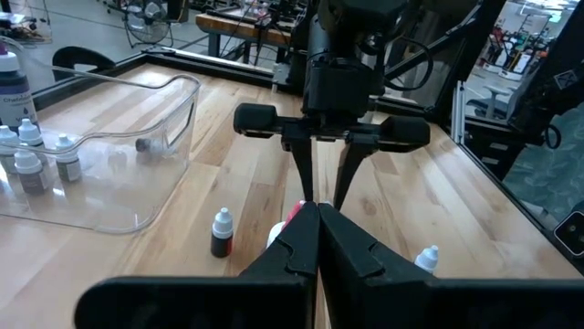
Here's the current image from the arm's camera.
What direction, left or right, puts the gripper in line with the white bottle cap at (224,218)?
left
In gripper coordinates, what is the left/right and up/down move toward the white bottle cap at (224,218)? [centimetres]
left: 7.1 and down: 7.2
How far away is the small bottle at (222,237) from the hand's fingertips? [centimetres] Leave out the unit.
17.0
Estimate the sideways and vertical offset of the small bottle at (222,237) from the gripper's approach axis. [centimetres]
left: 7.4 and down: 8.9
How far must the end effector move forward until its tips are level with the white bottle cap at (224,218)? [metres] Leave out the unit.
0.127
